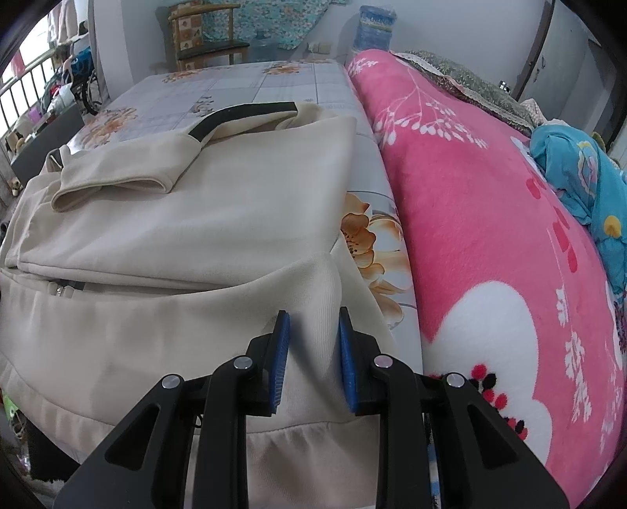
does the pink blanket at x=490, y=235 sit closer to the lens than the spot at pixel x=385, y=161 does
yes
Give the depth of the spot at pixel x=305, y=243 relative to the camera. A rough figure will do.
14 cm
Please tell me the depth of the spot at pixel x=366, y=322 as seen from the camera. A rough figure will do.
12 cm
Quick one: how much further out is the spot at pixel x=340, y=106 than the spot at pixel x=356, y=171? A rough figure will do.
9 cm
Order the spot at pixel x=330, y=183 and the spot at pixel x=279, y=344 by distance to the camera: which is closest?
the spot at pixel x=279, y=344
